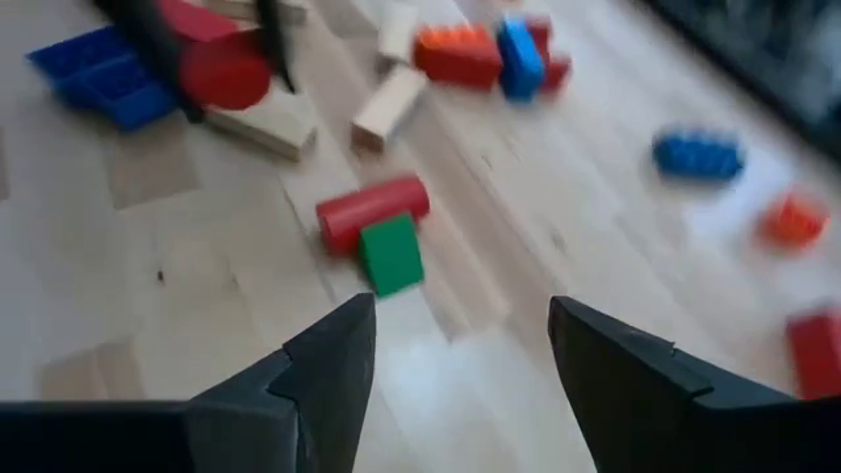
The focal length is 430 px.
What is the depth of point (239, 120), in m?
0.266
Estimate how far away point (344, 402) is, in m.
0.079
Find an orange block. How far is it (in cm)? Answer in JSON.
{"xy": [456, 53], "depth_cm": 32.3}
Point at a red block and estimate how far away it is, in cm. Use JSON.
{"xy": [369, 205], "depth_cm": 23.7}
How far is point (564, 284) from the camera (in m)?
0.264
